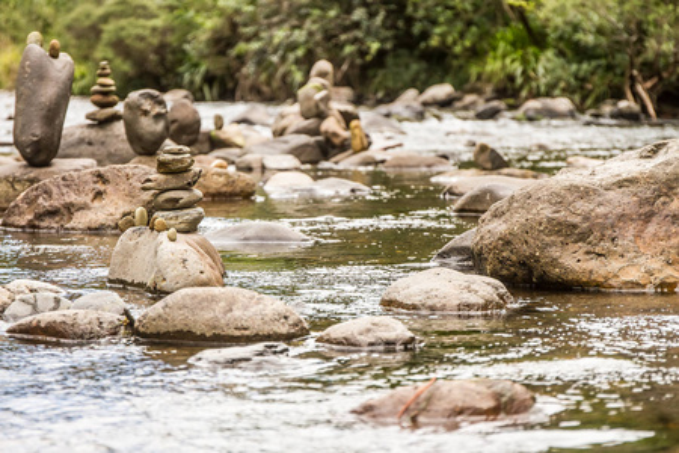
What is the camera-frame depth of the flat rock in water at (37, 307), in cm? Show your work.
Opposite edges: (2, 318), (70, 301)
True size across the line of sight ≈ 40.5 cm
Size in the image = √((70 − 2)² + (318 − 301)²) = 70 px
Focal length ≈ 1870 px
Depth = focal length × true size ÷ size in the image = 1870 × 40.5 ÷ 70 = 1081.9 cm
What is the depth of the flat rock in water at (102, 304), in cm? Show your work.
Opposite edges: (74, 300), (126, 306)
True size across the line of sight ≈ 30.2 cm
Size in the image = √((126 − 74)² + (306 − 300)²) = 52 px
Depth = focal length × true size ÷ size in the image = 1870 × 30.2 ÷ 52 = 1086.0 cm
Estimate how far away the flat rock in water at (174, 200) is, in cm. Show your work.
Opposite edges: (153, 201), (203, 197)
True size across the line of sight ≈ 36.5 cm
Size in the image = √((203 − 153)² + (201 − 197)²) = 50 px
Depth = focal length × true size ÷ size in the image = 1870 × 36.5 ÷ 50 = 1365.1 cm
